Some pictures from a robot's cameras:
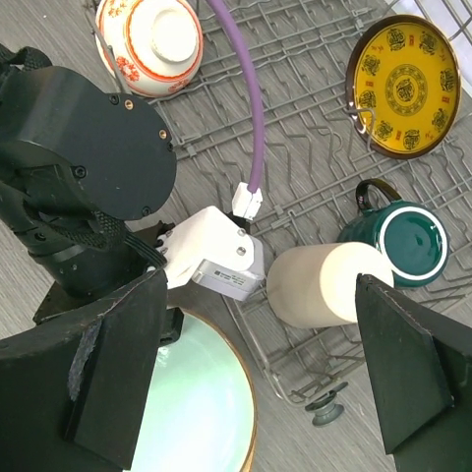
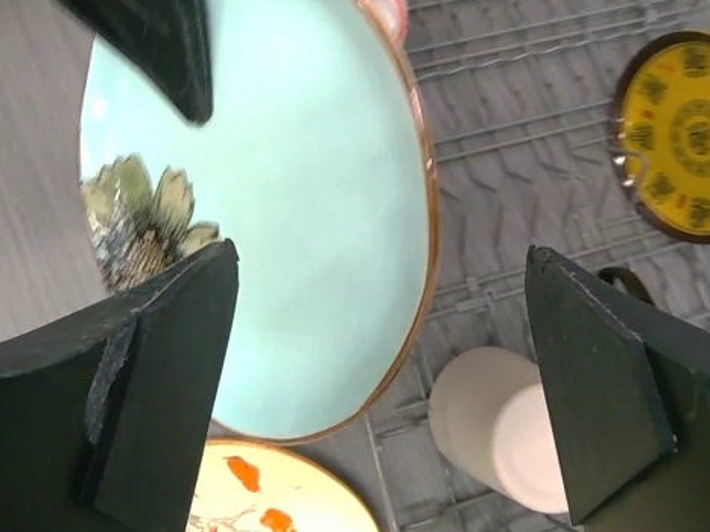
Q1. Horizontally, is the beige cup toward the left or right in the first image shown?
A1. right

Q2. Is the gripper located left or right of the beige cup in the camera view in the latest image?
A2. left

